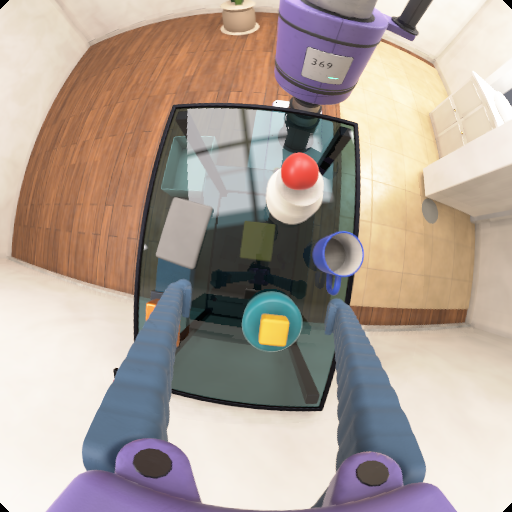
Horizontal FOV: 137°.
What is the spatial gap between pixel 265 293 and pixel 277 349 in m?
0.107

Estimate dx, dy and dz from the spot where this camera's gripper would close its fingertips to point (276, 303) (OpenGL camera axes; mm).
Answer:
(31, -11, -68)

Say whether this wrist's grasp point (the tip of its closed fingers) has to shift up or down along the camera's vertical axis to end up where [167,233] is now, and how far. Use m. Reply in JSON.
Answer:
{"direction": "up", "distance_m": 0.116}

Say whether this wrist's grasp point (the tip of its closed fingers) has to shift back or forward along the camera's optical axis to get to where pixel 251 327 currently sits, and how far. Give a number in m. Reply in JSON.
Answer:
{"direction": "forward", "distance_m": 0.068}

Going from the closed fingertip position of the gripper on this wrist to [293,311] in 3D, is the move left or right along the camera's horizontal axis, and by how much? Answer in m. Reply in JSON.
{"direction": "right", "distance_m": 0.061}

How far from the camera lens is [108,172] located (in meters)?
1.293

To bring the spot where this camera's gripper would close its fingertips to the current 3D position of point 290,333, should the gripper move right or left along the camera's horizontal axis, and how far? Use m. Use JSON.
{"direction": "right", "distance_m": 0.057}

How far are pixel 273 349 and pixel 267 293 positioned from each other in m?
0.105

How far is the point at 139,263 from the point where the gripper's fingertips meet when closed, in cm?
28.4

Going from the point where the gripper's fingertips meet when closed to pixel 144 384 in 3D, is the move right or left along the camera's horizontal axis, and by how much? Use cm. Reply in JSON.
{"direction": "left", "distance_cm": 4.7}

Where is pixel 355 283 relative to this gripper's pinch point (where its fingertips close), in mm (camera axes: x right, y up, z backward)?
(625, -103, -957)

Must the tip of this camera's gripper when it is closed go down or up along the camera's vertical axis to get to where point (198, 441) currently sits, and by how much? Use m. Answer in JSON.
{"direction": "down", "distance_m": 0.296}

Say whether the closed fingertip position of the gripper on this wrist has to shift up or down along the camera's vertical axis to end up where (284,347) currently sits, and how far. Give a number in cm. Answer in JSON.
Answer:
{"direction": "down", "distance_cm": 9.5}

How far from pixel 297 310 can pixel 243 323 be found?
0.323ft

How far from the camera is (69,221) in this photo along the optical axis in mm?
1295

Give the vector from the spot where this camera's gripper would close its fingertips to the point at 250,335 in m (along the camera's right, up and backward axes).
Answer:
(-0.014, -0.070, -0.068)

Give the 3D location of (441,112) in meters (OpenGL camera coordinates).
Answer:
(1.643, 1.271, -1.075)

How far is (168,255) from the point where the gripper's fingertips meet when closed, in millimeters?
222

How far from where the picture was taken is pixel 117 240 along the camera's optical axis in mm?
1285

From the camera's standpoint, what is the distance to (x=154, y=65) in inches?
51.31
